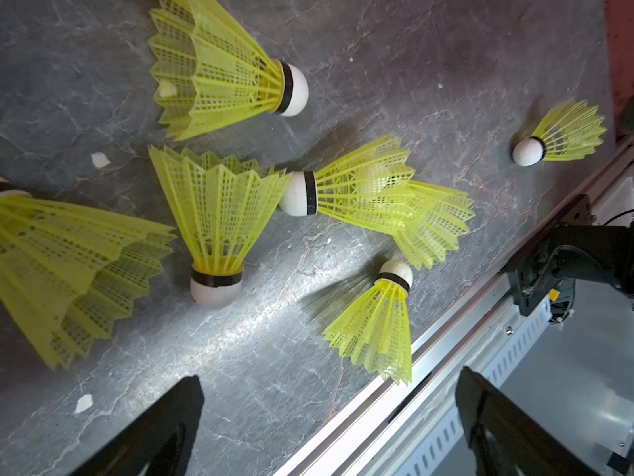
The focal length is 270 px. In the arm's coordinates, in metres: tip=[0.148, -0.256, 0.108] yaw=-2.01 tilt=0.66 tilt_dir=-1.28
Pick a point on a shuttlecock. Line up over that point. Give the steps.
Shuttlecock: pixel (68, 260)
Where the gripper would land: (259, 311)
Gap right in the image ~ -0.079 m
Gap up in the image ~ 0.043 m
Image right, in the arm's axes = (cos(yaw), sin(yaw)) = (cos(-2.01), sin(-2.01)) = (-0.425, -0.905)
Image up, in the arm's axes = (-sin(yaw), cos(yaw)) = (0.905, -0.425)
Move = gap right * image right + gap up * image up = -0.079 * (-0.425, -0.905) + 0.043 * (0.905, -0.425) = (0.072, 0.053) m
Goal = tip + move = (0.148, -0.256) + (0.072, 0.053) = (0.220, -0.203) m
Distance to move = sqrt(0.072**2 + 0.053**2) = 0.089 m
Lined up to begin with (within 0.02 m)? 0.089 >= 0.02, so no
